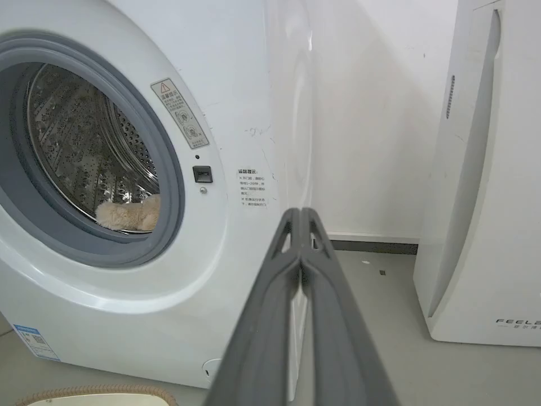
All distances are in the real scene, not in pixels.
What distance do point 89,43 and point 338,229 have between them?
0.817m

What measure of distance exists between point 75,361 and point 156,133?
0.599 metres

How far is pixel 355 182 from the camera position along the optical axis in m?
0.856

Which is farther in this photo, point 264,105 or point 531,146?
point 531,146

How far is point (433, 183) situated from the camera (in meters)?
0.597

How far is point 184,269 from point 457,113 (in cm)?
54.1

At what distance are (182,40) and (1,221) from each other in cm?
47.0

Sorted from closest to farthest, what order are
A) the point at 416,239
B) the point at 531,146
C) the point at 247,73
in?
the point at 247,73
the point at 531,146
the point at 416,239

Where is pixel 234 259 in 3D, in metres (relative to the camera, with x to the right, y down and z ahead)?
(-0.048, 0.076, 0.383)

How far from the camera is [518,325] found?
1.752ft

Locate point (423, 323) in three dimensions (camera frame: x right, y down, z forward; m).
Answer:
(0.392, 0.310, 0.677)

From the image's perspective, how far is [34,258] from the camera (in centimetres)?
51.8

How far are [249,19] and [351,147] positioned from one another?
61.9cm

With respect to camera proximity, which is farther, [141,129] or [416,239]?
[416,239]

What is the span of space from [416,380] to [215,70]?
68.7 cm

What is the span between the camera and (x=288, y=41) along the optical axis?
1.164ft

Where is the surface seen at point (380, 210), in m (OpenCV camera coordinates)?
(0.356, 0.023, 0.874)

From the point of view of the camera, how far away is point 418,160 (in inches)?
30.45

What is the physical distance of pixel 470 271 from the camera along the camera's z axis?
19.35 inches

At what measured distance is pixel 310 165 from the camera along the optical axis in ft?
2.503

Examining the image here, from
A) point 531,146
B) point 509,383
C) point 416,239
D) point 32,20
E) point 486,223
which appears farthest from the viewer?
point 416,239

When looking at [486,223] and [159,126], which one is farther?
[486,223]

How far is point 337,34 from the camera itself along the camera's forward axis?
2.270 ft
